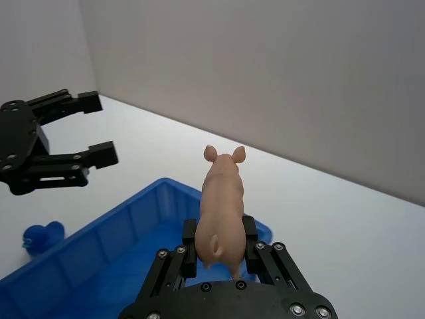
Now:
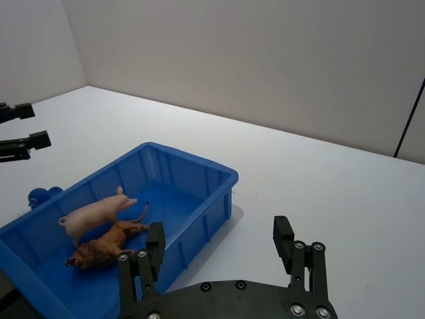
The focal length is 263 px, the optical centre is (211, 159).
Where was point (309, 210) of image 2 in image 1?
[349, 273]
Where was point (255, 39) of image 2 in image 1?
[288, 65]
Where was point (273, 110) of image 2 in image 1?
[300, 142]
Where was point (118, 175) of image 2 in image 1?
[129, 217]
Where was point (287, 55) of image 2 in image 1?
[322, 85]
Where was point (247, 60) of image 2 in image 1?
[275, 86]
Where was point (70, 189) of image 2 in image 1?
[72, 238]
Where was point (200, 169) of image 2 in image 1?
hidden
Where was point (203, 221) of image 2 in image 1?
hidden
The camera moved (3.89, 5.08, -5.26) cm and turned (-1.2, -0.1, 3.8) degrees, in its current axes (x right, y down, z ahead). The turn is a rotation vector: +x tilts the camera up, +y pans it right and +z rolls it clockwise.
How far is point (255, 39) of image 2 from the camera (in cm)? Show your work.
In image 1: (288, 65)
Lens distortion: small
Corrected for the turn = (288, 65) rotated by (1.2, 0.1, -3.8) degrees = (282, 54)
Parallax in x = 282 - 255 = 27 px
Pixels from centre = 282 - 211 = 71 px
Depth = (focal length · move right - pixels from centre · move ahead) / parallax = (263 · 3.89 - 71 · (-5.26)) / 27 = (1023.07 - (-373.46)) / 27 = 1396.53 / 27 = 51.7 cm
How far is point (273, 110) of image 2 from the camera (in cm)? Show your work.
In image 1: (300, 142)
Lens distortion: small
Corrected for the turn = (300, 142) rotated by (1.2, 0.1, -3.8) degrees = (299, 131)
Parallax in x = 299 - 273 = 26 px
Pixels from centre = 299 - 211 = 88 px
Depth = (focal length · move right - pixels from centre · move ahead) / parallax = (263 · 3.89 - 88 · (-5.26)) / 26 = (1023.07 - (-462.88)) / 26 = 1485.95 / 26 = 57.2 cm
